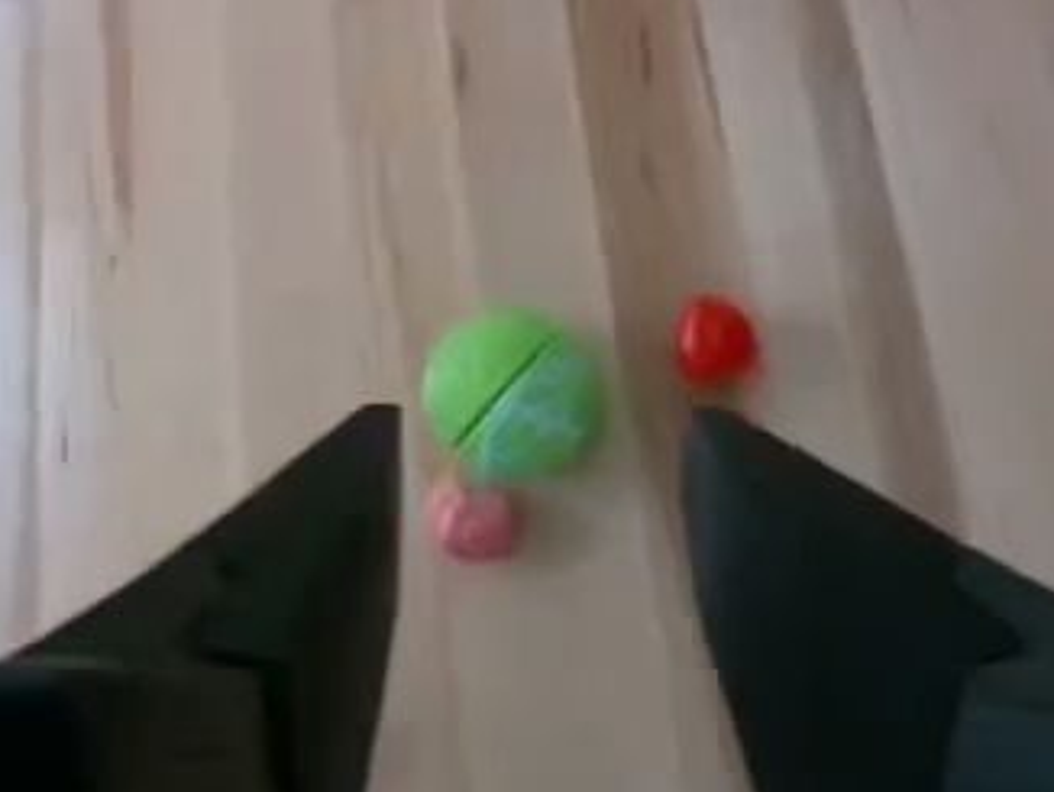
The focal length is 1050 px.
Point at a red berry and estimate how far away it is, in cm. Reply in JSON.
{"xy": [716, 337], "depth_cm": 29.4}
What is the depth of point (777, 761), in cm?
8.4
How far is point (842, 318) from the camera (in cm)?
30.0
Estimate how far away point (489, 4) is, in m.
0.363
